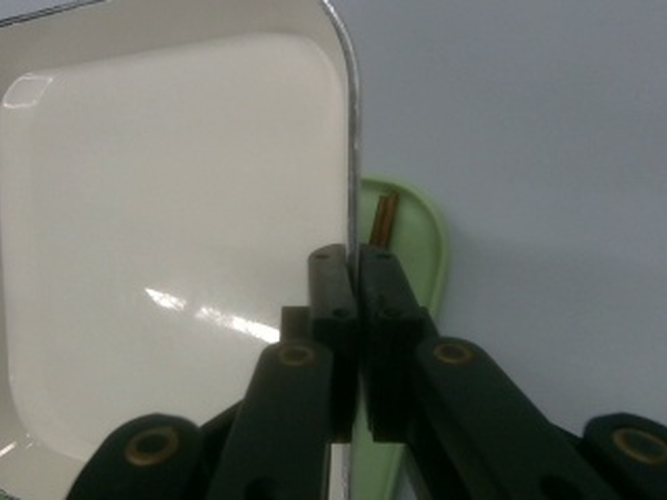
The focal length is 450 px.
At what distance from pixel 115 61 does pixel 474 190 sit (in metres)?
0.148

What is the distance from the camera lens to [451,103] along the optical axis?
206 mm

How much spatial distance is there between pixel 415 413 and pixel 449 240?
138mm

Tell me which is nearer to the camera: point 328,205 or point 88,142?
point 328,205

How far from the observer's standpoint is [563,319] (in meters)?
0.180

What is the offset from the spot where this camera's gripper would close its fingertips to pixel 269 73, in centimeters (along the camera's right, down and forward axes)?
(-2.0, -5.4, 0.9)

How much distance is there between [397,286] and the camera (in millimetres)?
85

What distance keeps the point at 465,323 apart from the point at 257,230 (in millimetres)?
107

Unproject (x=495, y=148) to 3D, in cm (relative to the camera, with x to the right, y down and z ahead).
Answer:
(6.8, -4.3, 19.6)

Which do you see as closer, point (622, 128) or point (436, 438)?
point (436, 438)

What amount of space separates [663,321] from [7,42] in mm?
249

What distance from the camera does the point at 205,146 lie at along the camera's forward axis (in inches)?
5.38

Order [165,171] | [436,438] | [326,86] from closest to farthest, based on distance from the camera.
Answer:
[436,438]
[326,86]
[165,171]

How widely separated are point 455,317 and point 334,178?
108mm

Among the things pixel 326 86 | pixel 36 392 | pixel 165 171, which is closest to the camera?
pixel 326 86

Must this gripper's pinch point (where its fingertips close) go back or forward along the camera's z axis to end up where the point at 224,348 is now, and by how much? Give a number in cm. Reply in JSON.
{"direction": "forward", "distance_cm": 3.3}

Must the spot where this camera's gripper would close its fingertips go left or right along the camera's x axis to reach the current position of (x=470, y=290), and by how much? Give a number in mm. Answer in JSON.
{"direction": "right", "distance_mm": 55}

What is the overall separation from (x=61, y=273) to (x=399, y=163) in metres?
0.151

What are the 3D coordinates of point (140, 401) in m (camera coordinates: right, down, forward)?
(-0.070, 0.055, 0.159)

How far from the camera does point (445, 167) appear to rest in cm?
20.5

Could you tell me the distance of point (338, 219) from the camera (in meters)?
0.116

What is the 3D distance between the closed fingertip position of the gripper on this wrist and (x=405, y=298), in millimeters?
34

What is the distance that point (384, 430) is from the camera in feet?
0.245

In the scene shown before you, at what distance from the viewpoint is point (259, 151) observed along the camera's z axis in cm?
12.7

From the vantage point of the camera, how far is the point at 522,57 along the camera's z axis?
193mm

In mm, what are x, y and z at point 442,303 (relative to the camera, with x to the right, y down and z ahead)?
(47, 23, 199)

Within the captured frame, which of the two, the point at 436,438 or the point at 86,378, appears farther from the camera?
the point at 86,378
